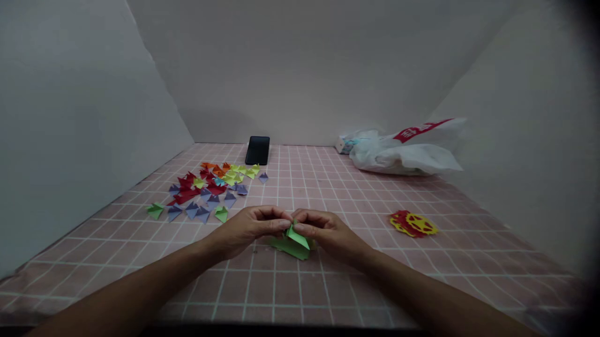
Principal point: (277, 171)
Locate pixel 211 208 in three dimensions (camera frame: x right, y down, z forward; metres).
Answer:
(-0.158, 0.116, 0.349)

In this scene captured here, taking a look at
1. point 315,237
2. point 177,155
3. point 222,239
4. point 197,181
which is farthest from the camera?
point 177,155

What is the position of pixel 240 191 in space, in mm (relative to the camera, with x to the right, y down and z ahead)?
(-97, 71, 389)

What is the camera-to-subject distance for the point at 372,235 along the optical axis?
12.05 inches

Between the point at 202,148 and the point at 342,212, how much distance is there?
604 mm

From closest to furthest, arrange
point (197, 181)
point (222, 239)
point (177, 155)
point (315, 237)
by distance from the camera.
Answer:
point (222, 239) < point (315, 237) < point (197, 181) < point (177, 155)

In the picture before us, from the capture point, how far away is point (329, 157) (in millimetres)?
581

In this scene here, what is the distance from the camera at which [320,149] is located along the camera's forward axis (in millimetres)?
643

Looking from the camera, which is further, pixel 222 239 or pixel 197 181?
pixel 197 181

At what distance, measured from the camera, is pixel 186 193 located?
0.384 metres

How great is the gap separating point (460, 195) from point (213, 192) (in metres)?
0.691

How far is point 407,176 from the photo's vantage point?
492 mm

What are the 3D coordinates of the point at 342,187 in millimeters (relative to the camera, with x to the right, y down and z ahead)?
(192, 61, 428)

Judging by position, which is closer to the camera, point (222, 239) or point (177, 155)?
point (222, 239)

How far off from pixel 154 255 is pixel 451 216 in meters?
0.652

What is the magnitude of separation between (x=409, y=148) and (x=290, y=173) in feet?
1.158

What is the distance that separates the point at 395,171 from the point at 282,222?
1.511 ft

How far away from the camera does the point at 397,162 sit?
1.458 feet

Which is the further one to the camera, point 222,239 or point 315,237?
point 315,237

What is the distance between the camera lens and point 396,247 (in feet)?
0.939

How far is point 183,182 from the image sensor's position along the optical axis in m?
0.411

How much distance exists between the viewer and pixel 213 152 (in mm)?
584

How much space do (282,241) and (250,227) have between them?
0.117m
